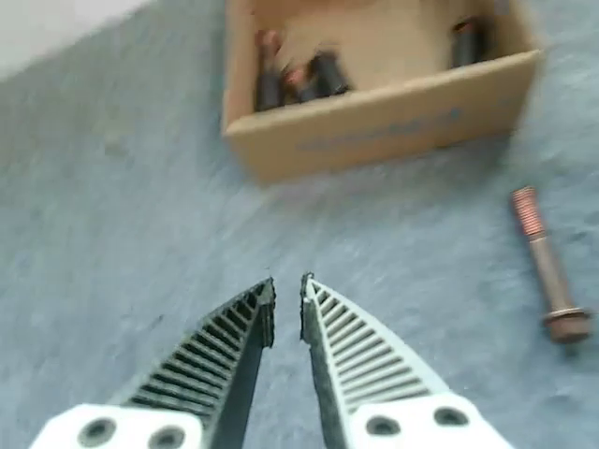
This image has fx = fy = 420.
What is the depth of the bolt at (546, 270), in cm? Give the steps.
True size ≈ 7.4 cm
Edges: (513, 192), (577, 341)
Size in pixels = √((577 - 513)² + (341 - 192)²) = 162 px
Distance = focal length · true size / size in pixels = 420 · 7.4 / 162 = 19.2 cm
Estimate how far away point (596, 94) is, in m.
0.220
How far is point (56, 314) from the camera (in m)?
0.266
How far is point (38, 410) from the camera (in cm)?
24.0
